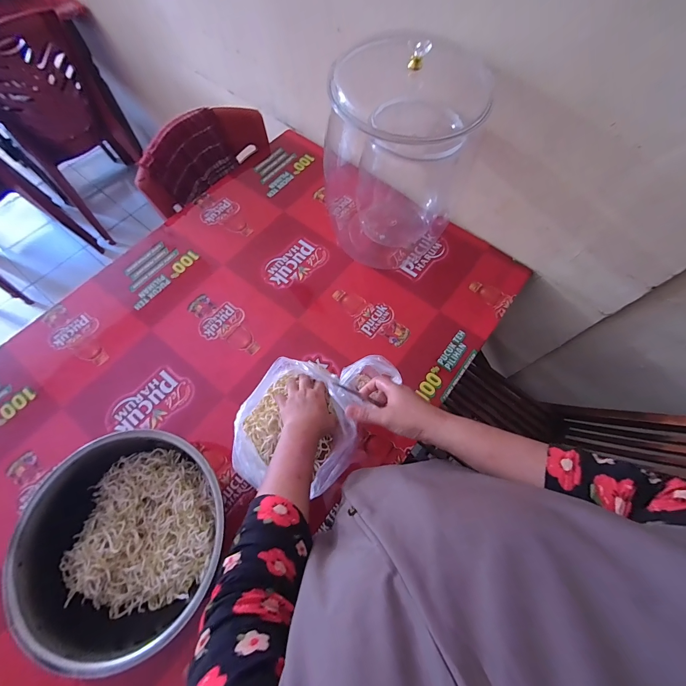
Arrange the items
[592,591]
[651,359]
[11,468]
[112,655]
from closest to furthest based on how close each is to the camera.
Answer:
[592,591]
[112,655]
[11,468]
[651,359]

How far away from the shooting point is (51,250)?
1721mm

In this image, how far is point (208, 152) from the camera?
33.69 inches

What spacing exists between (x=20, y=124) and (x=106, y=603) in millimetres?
1631

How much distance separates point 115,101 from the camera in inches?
56.03

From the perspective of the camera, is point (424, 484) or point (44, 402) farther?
point (44, 402)

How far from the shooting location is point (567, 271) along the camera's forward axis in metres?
0.70

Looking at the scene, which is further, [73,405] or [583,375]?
[583,375]

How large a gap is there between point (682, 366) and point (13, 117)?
220.4 cm

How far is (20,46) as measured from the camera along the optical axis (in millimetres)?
1004

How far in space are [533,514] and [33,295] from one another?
2141 millimetres

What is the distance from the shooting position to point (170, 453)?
0.56 meters

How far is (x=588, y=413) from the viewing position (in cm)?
86.1

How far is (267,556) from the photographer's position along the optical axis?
1.058ft

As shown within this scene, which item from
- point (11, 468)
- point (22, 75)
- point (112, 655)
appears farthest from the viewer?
point (22, 75)

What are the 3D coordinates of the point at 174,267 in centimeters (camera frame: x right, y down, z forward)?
(-40.5, -18.1, 75.0)

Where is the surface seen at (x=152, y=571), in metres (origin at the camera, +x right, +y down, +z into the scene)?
(-0.300, 0.360, 0.493)

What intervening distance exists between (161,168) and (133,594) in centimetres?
89.0

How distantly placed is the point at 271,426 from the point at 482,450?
0.35 m

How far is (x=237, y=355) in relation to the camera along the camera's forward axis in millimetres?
671

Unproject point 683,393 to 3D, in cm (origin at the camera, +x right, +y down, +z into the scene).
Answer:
(82.7, 12.3, 76.0)

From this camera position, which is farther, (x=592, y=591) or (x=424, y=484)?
(x=424, y=484)

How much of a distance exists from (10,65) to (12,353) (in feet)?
3.61
